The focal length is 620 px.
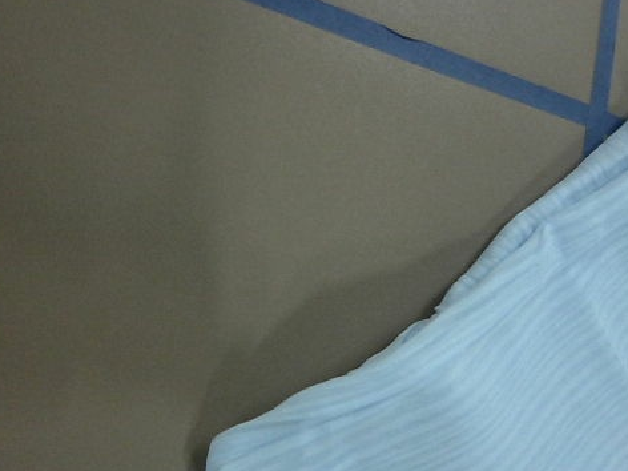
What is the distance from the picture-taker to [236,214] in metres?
0.206

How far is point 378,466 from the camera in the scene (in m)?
0.207

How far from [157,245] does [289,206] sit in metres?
0.045

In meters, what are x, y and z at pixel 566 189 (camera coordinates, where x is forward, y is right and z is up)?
(0.236, 0.098, 0.018)

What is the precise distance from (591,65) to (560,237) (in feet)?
0.257

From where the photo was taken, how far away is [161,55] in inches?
7.92

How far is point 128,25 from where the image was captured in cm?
19.8

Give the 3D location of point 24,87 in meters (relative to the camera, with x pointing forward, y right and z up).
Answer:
(0.189, -0.086, 0.044)

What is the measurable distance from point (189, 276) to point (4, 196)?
0.058m

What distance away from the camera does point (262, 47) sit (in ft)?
0.694

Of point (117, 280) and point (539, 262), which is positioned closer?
point (117, 280)

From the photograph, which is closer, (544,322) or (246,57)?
(246,57)

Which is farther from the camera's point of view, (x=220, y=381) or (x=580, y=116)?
(x=580, y=116)

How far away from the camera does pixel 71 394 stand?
189 millimetres

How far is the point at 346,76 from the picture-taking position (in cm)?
22.1

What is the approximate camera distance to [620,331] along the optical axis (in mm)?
245

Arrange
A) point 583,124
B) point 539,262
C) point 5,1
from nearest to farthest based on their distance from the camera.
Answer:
point 5,1 → point 539,262 → point 583,124

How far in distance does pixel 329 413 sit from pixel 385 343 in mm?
37

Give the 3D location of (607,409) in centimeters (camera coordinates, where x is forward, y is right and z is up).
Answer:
(24.2, 11.6, -6.9)

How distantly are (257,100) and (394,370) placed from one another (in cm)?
10.1

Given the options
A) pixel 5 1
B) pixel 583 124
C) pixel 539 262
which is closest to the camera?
pixel 5 1

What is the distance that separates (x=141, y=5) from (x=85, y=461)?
0.142 m

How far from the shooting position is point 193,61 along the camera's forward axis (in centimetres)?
20.4
